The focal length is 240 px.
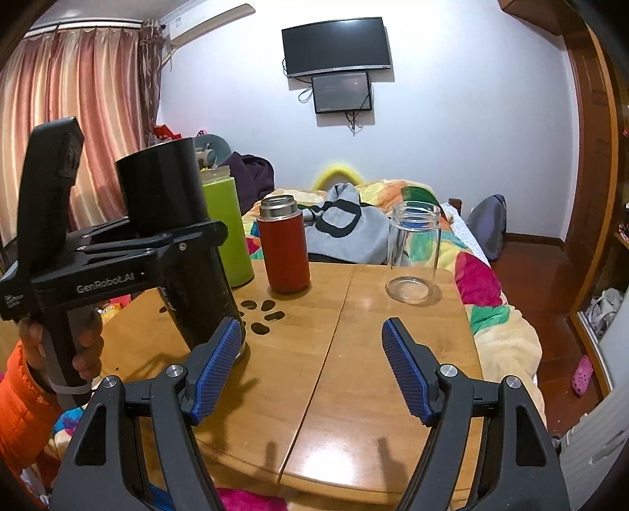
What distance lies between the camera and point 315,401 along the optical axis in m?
0.18

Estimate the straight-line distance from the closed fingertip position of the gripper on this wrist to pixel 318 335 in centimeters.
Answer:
13.0

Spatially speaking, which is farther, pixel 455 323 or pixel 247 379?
pixel 455 323

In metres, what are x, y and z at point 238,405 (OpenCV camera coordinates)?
(-0.060, 0.124, 0.176)

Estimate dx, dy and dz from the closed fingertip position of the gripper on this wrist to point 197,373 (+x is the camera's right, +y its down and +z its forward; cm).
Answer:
(-4.0, 0.3, -5.6)

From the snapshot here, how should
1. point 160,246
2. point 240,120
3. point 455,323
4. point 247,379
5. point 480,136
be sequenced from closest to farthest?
point 160,246, point 247,379, point 455,323, point 480,136, point 240,120

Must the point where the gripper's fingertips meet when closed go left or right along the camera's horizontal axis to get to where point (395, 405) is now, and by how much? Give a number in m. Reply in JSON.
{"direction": "right", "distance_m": 0.070}

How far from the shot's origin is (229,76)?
57.58 inches

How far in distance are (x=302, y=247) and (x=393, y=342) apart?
22.8 centimetres

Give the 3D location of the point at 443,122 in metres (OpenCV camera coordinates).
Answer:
(0.931, -0.962, 1.295)

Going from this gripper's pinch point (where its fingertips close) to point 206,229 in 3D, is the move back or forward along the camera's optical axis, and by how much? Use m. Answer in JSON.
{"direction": "forward", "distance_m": 0.021}

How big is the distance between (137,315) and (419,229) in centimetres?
41.3

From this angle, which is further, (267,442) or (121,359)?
(121,359)

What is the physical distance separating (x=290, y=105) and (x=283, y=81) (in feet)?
0.68

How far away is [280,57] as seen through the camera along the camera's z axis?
1.32 m

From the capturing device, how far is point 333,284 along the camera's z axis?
1.122 feet

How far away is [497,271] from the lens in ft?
4.17

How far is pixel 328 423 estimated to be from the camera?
0.523 ft

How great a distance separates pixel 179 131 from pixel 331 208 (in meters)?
2.04

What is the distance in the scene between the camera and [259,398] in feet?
0.60

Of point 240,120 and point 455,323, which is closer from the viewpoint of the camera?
point 455,323

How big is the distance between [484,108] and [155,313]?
6.712 feet

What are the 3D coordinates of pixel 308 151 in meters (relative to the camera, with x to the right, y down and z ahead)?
(-0.005, -0.820, 1.687)

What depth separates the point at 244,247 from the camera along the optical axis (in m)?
0.35

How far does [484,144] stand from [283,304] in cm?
184.4

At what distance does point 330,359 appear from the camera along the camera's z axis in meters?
0.22

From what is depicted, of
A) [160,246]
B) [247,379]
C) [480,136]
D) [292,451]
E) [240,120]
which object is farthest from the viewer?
[240,120]
